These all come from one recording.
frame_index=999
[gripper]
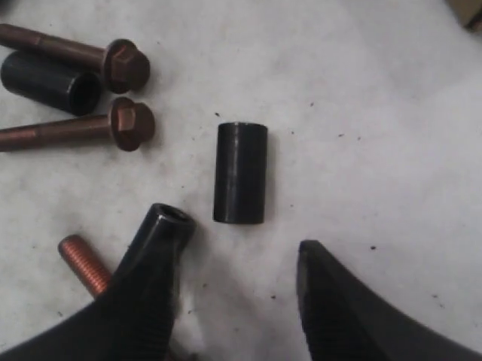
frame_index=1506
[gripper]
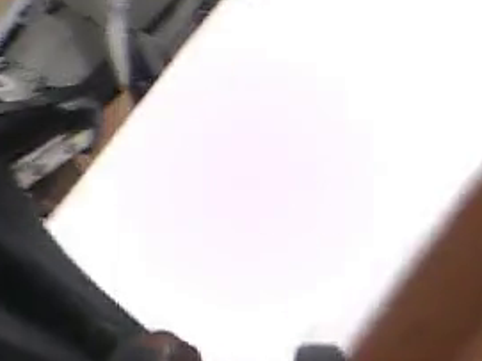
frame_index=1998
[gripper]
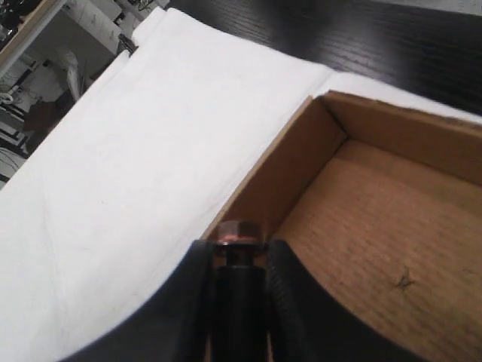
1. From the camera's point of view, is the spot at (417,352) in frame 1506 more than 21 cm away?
Yes.
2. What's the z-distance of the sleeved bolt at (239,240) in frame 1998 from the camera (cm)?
10.8
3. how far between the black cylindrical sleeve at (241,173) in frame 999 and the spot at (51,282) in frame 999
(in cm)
10.1
